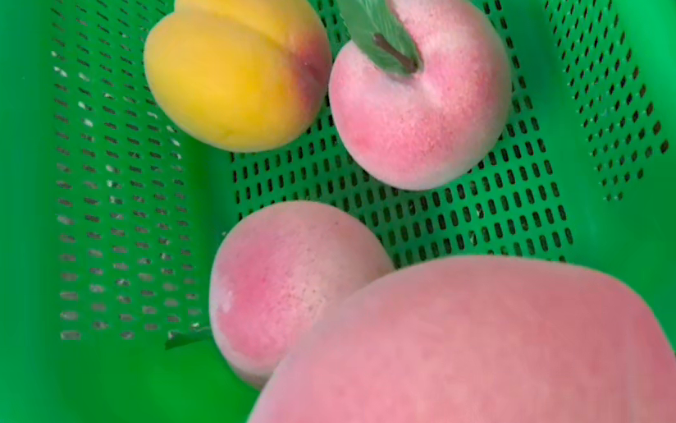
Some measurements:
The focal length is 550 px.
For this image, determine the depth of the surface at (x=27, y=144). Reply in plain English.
Relative to the camera, the surface at (x=27, y=144) sits at a depth of 25 cm.
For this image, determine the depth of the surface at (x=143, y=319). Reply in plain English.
Relative to the camera, the surface at (x=143, y=319) sits at a depth of 27 cm.
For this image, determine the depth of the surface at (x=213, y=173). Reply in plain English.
Relative to the camera, the surface at (x=213, y=173) sits at a depth of 33 cm.
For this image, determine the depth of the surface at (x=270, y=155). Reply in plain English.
Relative to the camera, the surface at (x=270, y=155) sits at a depth of 32 cm.
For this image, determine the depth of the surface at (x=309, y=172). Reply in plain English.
Relative to the camera, the surface at (x=309, y=172) sits at a depth of 31 cm.
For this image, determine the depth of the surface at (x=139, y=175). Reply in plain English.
Relative to the camera, the surface at (x=139, y=175) sits at a depth of 29 cm.
